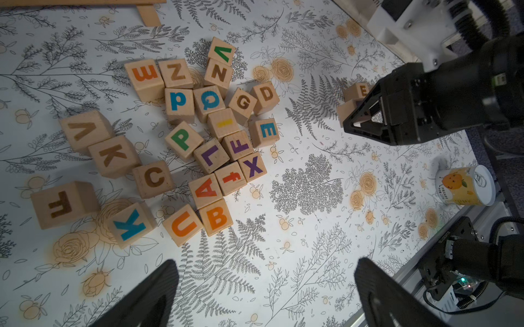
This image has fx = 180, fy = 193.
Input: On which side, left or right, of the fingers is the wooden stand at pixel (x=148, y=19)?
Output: From what I can see, left.
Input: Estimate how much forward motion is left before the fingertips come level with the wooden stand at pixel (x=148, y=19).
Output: About 21.9 centimetres.
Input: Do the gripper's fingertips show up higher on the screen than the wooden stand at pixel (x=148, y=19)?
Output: No.
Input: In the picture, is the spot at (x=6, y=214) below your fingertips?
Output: No.
